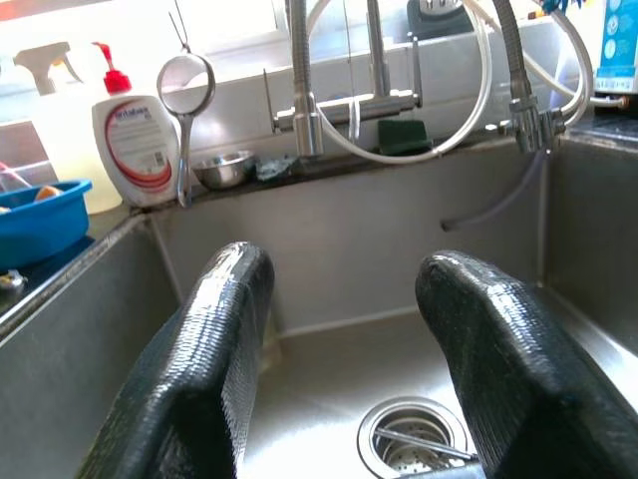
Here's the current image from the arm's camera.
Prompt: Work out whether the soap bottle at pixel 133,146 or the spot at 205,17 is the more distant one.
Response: The spot at 205,17 is the farther one.

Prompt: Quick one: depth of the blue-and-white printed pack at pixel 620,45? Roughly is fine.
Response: Close to 0.47 metres.

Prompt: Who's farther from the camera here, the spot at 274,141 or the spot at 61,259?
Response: It's the spot at 274,141.

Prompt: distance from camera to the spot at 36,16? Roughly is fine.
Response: Looks like 0.51 metres.

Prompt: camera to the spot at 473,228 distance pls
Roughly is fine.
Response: 0.56 metres, roughly.

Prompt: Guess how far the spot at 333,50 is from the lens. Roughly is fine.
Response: Looks like 0.52 metres.

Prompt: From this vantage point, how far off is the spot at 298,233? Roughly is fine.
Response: It's 0.54 metres away.

